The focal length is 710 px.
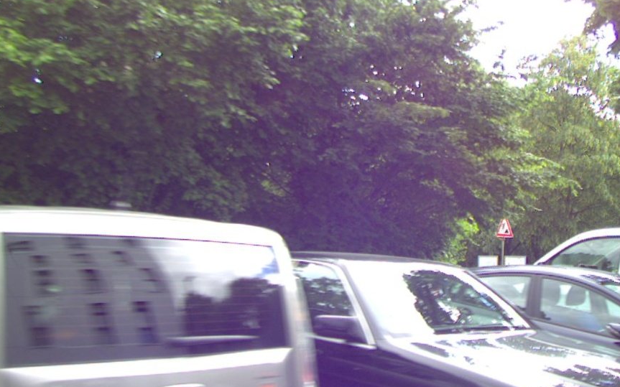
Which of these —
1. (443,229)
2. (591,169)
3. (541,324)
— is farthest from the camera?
(591,169)

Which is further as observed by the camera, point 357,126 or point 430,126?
point 430,126

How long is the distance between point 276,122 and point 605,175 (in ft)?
118

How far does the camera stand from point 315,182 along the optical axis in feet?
42.1

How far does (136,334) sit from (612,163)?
43.6m

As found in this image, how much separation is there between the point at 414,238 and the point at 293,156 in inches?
262

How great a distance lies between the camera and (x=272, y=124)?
11.4m

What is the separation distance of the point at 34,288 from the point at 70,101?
7413mm

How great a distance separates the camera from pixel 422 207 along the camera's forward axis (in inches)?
637

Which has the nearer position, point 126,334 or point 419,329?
point 126,334

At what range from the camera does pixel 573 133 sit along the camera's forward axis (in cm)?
4222

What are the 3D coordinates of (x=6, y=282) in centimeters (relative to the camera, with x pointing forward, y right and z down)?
(212, -89, 25)

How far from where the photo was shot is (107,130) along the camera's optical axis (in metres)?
9.82

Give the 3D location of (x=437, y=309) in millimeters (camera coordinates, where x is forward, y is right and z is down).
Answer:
(5937, 1083, 945)

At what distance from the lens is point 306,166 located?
12952 millimetres

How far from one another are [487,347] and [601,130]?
142 feet

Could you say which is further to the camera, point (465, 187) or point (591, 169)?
point (591, 169)

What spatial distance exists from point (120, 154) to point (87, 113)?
206 centimetres

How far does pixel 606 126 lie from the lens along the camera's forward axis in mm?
44604

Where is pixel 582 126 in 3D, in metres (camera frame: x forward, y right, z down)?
(42.70, 16.29, -3.77)

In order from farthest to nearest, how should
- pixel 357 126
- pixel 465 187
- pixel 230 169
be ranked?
1. pixel 465 187
2. pixel 230 169
3. pixel 357 126

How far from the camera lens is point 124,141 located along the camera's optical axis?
10090 millimetres

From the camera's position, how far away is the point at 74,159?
33.6ft
